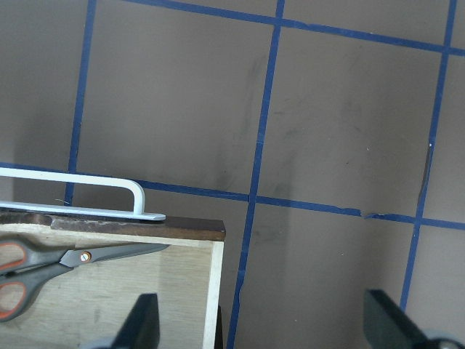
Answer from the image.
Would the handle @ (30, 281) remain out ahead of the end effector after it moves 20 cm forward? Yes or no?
no
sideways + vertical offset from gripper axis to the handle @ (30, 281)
left: 21.1 cm, then down: 6.0 cm
